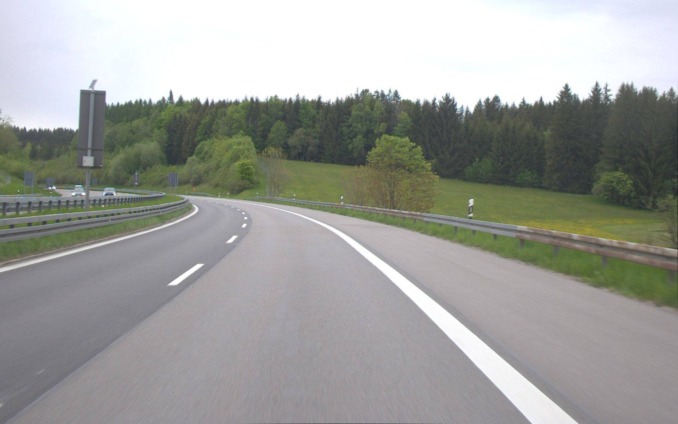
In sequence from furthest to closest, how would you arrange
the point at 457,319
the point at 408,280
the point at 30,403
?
1. the point at 408,280
2. the point at 457,319
3. the point at 30,403

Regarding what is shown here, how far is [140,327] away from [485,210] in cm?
2532

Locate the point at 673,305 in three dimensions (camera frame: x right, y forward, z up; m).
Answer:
(4.58, 16.45, -1.32)

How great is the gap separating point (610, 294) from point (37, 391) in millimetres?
10890

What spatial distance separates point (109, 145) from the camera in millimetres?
49813

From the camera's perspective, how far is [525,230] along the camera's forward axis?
100ft

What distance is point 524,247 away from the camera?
1172 inches

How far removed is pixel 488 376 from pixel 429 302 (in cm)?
673

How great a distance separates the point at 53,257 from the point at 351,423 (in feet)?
69.6

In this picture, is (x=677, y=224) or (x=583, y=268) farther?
(x=677, y=224)

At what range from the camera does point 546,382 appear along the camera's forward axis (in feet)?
31.9

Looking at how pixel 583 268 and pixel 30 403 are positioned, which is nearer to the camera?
pixel 30 403

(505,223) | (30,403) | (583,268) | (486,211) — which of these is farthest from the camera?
(486,211)

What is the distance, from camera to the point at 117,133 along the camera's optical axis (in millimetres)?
49568

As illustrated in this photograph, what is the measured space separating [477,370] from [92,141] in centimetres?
4110

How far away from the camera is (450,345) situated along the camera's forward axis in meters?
12.1

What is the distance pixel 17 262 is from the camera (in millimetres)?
26049

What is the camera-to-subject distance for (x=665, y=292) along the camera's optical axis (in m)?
17.5

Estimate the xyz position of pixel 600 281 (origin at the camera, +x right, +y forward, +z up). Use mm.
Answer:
(4416, 20247, -1227)

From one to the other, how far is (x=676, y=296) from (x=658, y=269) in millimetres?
2726

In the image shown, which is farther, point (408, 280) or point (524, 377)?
point (408, 280)

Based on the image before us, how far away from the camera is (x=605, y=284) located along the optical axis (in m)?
19.9

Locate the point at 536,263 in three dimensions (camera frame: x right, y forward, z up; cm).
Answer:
(428, 2595, -119)
